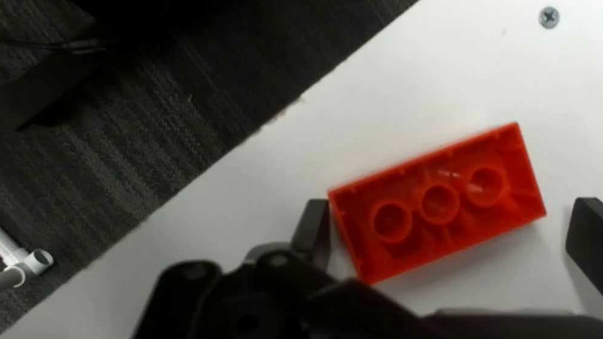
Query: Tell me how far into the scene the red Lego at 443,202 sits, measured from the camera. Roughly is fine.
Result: roughly 15 cm
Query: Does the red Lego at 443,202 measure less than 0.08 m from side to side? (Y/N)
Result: Y
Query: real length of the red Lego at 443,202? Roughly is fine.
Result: roughly 7 cm
